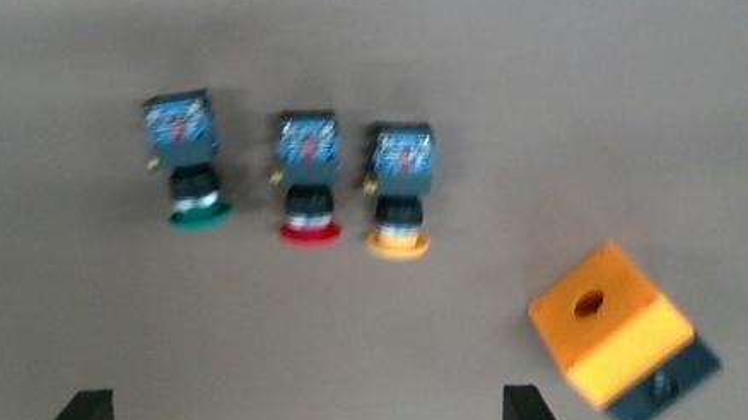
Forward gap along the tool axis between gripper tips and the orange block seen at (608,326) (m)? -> 0.208 m
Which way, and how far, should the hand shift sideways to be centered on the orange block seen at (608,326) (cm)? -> 16.1 cm right
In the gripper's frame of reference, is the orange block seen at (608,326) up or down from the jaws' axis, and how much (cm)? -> 6.2 cm down
